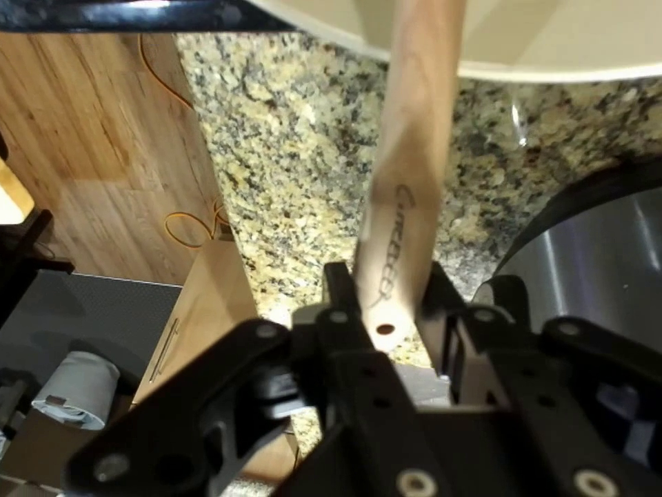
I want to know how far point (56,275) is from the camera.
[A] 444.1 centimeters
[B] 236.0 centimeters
B

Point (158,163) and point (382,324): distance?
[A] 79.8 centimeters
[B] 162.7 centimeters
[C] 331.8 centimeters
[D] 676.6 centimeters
B

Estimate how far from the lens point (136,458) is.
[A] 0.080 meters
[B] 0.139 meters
A

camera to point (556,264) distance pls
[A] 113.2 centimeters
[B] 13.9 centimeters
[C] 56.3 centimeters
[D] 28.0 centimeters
D

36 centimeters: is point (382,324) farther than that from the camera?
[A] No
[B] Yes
A

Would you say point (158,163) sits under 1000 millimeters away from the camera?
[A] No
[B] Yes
A

